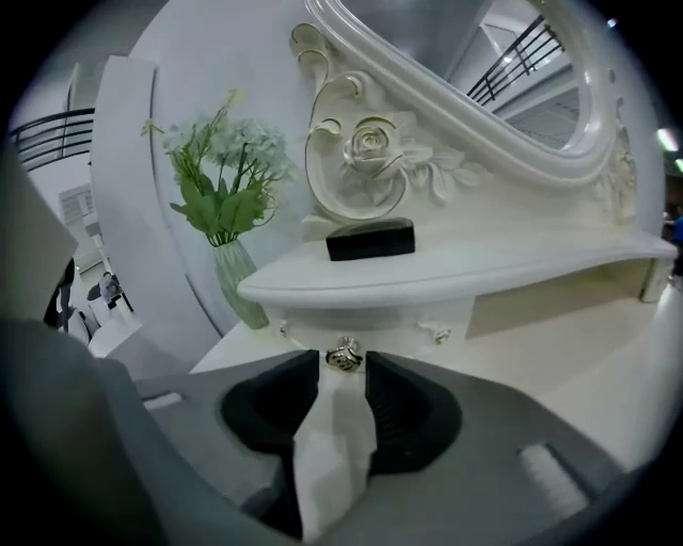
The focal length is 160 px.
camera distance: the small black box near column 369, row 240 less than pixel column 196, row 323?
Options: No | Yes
Yes

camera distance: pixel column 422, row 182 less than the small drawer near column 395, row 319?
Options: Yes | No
No

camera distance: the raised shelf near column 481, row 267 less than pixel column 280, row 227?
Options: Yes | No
Yes

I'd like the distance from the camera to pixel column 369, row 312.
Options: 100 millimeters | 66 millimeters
100 millimeters

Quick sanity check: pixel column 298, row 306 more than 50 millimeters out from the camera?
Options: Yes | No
Yes

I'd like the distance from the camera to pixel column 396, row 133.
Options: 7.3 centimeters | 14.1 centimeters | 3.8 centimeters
14.1 centimeters

